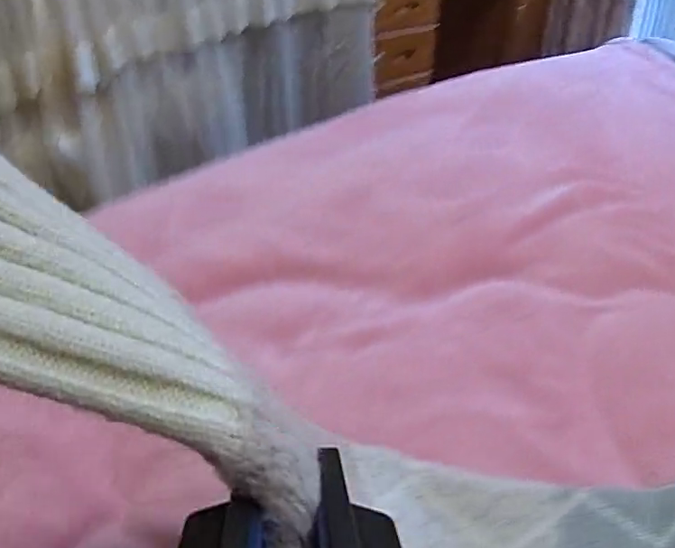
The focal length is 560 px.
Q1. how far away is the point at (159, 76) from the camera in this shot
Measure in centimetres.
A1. The camera is 87.9 cm from the point at (159, 76).

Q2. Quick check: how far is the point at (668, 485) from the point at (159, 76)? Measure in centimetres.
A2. About 91.6 cm apart.

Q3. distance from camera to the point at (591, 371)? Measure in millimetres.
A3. Around 381 mm.

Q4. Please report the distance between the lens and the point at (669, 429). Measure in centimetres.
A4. Around 34.6 cm.

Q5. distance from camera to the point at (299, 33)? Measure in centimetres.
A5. Somewhere near 110.1 cm.

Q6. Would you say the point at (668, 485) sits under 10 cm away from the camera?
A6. no

